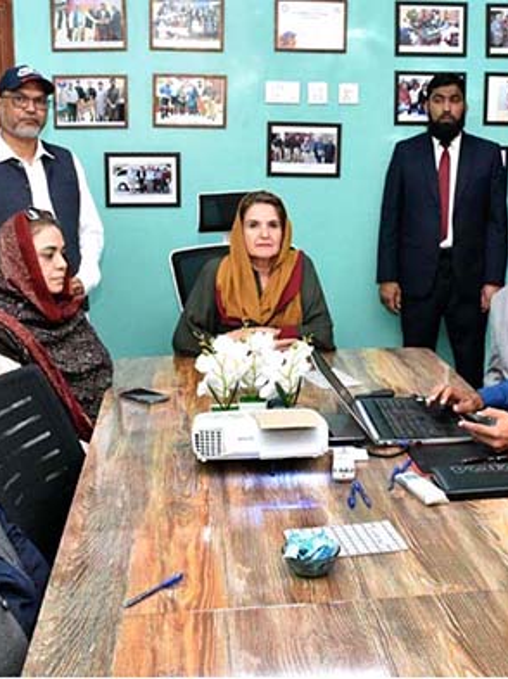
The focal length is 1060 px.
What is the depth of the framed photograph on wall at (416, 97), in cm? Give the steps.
Endpoints: (393, 91), (466, 91)
True size ~ 36.4 cm
Size in pixels = 466 - 393 = 73 px
Distance = focal length * true size / size in pixels = 1060 * 36.4 / 73 = 528.5 cm
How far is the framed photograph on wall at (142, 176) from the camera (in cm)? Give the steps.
Endpoints: (105, 180), (180, 180)
True size ~ 37.9 cm
Size in pixels = 180 - 105 = 75 px
Distance = focal length * true size / size in pixels = 1060 * 37.9 / 75 = 535.7 cm
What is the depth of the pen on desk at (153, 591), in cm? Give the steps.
Endpoints: (123, 605), (184, 575)
True size ~ 11.1 cm
Size in pixels = sqrt((184 - 123)**2 + (605 - 575)**2) = 68 px
Distance = focal length * true size / size in pixels = 1060 * 11.1 / 68 = 173.0 cm
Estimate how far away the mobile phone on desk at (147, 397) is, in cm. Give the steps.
Endpoints: (120, 391), (168, 400)
True size ~ 14.2 cm
Size in pixels = sqrt((168 - 120)**2 + (400 - 391)**2) = 49 px
Distance = focal length * true size / size in pixels = 1060 * 14.2 / 49 = 307.2 cm
